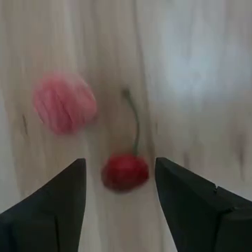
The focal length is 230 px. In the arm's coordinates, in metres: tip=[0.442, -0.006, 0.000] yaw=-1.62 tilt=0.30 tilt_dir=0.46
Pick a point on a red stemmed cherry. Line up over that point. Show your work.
Red stemmed cherry: at (125, 171)
Spot straight below the gripper: (121, 164)
Error right in the image ≈ 0.002 m
Error up in the image ≈ -0.004 m
Image right, in the arm's axes = (cos(yaw), sin(yaw)) = (cos(-1.62), sin(-1.62)) = (-0.049, -0.999)
Image up, in the arm's axes = (-sin(yaw), cos(yaw)) = (0.999, -0.049)
Move = error right × image right + error up × image up = 0.002 × (-0.049, -0.999) + (-0.004) × (0.999, -0.049) = (-0.004, -0.002) m
New position = tip + move = (0.442, -0.006) + (-0.004, -0.002) = (0.438, -0.008) m
Length of the move = √((-0.004)² + (-0.002)²) = 0.004 m
Lined up before the move (within 0.02 m)? 0.004 < 0.02, so yes
